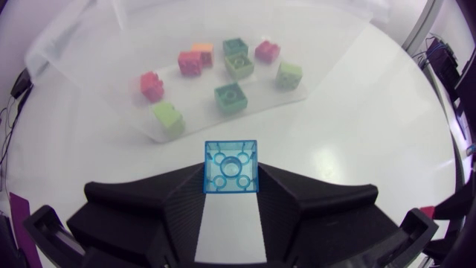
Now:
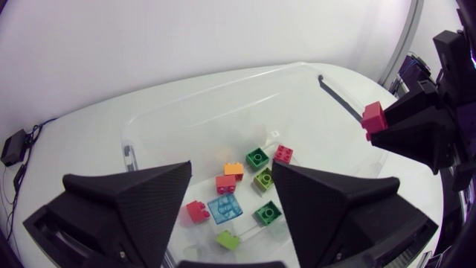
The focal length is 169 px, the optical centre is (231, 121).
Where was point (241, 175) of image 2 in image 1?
[209, 56]
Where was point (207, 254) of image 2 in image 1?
[148, 140]
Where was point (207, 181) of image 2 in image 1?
[176, 65]
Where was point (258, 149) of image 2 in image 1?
[238, 38]
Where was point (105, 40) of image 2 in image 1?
out of view
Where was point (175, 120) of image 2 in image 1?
out of view
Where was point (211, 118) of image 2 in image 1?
out of view
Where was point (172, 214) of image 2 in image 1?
on the gripper
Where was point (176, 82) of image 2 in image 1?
[180, 1]
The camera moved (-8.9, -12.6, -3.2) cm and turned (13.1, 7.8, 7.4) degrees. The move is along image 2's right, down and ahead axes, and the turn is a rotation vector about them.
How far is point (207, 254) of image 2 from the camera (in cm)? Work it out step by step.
In image 1: (148, 140)
Lens distortion: too large to triangulate
Estimated depth ~ 20.4 cm
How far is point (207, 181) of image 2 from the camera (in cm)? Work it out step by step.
In image 1: (176, 65)
Lens distortion: too large to triangulate
Estimated depth ~ 28.6 cm
